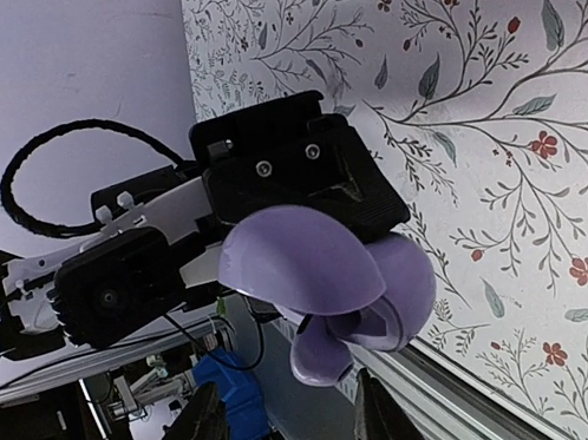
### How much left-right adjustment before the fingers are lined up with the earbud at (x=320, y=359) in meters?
Right: 0.008 m.

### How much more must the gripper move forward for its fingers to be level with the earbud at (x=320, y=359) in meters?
Roughly 0.006 m.

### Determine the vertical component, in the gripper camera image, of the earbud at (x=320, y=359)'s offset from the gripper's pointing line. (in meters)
Up: 0.008 m.

